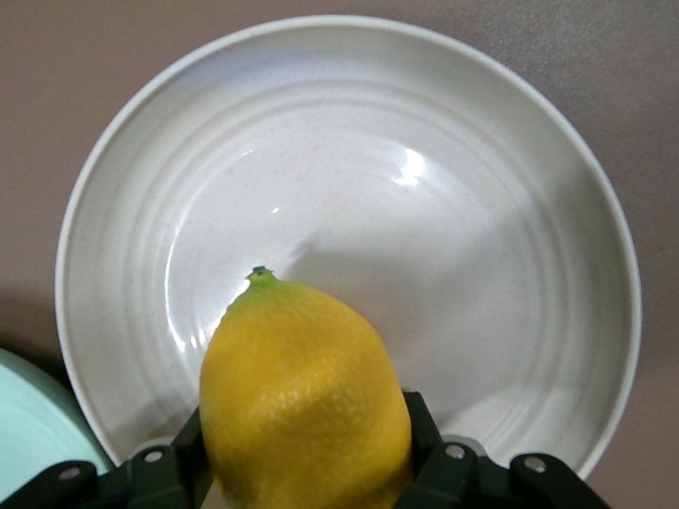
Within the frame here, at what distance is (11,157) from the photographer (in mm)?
171

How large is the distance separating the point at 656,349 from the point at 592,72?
0.101m

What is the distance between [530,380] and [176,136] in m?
0.149

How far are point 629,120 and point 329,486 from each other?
0.486 feet

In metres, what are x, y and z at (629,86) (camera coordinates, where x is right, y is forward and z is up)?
(0.096, 0.136, 0.057)

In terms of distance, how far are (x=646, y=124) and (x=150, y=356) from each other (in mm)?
199

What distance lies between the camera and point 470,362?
147 mm

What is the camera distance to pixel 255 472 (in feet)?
0.332

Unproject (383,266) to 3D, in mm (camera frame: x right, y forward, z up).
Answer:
(15, 148, -4)

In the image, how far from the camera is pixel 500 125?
0.128m

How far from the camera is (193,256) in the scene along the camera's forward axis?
0.156 metres

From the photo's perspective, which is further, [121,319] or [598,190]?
[121,319]

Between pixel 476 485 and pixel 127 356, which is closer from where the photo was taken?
pixel 476 485

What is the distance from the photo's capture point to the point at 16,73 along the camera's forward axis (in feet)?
0.539

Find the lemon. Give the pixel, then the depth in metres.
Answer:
[301,391], 0.103 metres

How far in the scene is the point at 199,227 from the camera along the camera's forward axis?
154 millimetres

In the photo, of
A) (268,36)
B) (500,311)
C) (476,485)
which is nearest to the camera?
(476,485)

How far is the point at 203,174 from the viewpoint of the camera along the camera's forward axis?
149 millimetres
